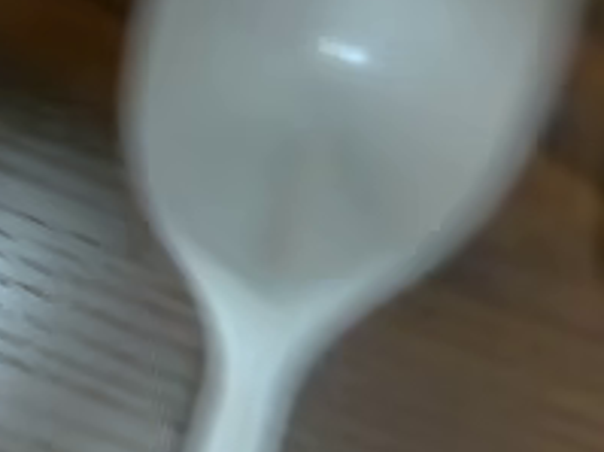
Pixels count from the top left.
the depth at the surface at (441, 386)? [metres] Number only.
0.126
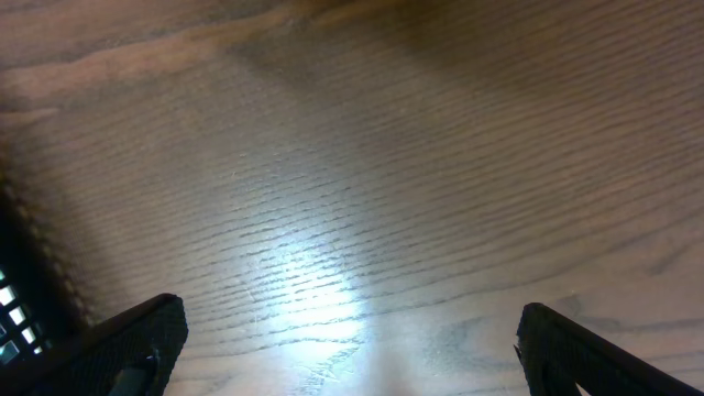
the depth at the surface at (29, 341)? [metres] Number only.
0.195
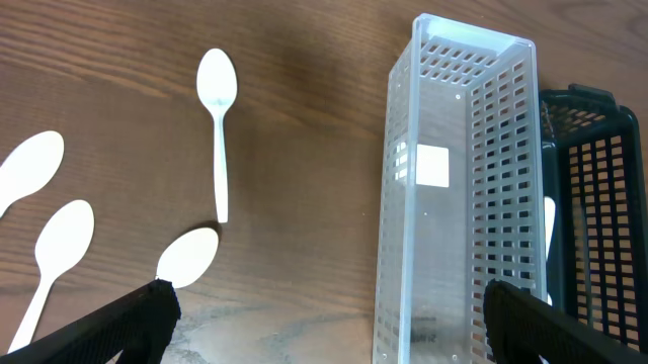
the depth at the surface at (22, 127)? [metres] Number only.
0.285
